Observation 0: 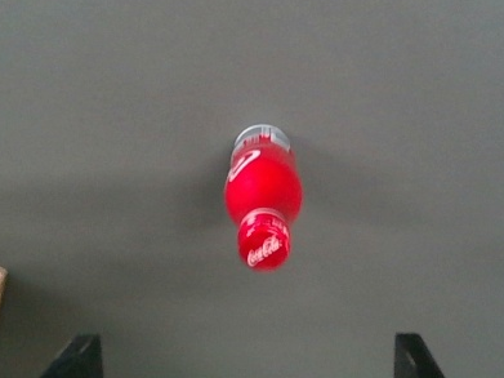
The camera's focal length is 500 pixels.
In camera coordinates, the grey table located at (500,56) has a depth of forty centimetres.
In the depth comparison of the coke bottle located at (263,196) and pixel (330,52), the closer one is the coke bottle located at (263,196).
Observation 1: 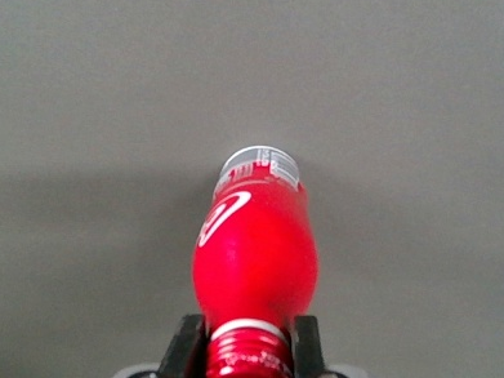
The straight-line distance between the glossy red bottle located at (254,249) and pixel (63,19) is nineteen centimetres.
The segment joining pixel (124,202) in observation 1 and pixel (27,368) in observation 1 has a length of fourteen centimetres.
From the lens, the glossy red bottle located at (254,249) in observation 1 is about seventeen centimetres away.
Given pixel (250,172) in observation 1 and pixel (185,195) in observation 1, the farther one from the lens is pixel (185,195) in observation 1.
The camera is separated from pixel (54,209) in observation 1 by thirty-one centimetres.
